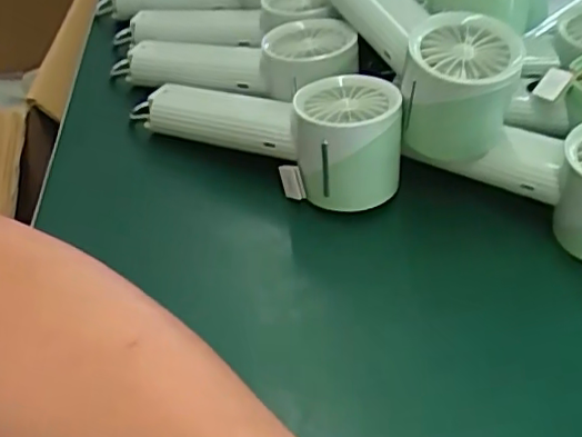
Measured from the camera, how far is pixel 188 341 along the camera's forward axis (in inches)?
10.11

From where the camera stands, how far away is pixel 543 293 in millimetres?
386

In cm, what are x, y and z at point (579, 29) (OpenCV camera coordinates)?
(19.9, -13.0, 46.2)

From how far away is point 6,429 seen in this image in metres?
0.243

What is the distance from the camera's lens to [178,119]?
0.449m

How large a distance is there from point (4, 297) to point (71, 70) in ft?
1.165

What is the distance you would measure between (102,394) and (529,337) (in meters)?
0.246

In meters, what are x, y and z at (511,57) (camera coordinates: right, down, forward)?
(0.118, -0.086, 0.358)

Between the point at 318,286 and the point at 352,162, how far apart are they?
7.4 centimetres

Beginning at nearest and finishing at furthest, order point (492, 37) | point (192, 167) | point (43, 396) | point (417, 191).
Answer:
point (43, 396)
point (492, 37)
point (417, 191)
point (192, 167)

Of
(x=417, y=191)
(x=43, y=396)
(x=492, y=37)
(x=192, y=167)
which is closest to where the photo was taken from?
(x=43, y=396)

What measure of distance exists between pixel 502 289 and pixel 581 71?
0.152 meters

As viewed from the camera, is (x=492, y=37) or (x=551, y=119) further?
(x=551, y=119)

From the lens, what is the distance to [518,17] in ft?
1.381

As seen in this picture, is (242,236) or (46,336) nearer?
(46,336)

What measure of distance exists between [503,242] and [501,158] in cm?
5.0

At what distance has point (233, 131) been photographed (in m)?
0.425

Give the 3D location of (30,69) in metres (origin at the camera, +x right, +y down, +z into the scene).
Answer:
(-0.407, -0.232, 1.022)

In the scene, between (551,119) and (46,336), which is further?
(551,119)

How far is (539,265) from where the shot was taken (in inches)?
15.41

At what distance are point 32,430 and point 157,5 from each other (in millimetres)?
421

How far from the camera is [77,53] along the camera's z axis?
22.30 inches

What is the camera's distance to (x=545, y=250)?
39.5 cm
